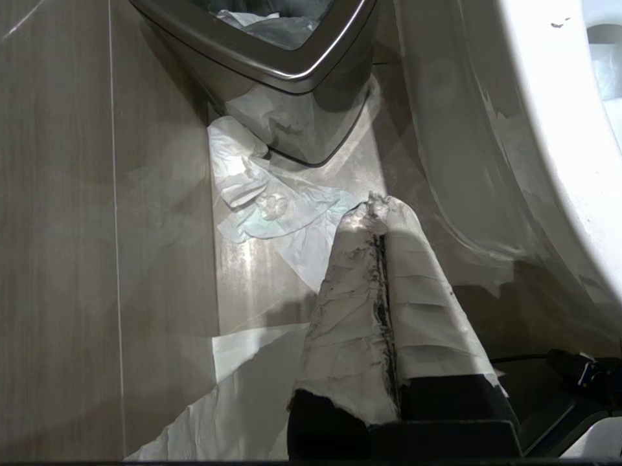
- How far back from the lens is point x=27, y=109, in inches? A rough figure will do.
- 12 in
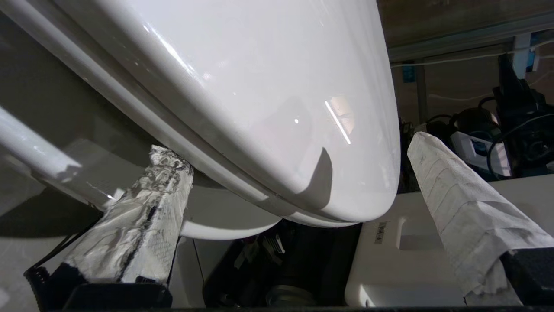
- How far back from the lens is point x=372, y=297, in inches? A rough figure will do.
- 13 in
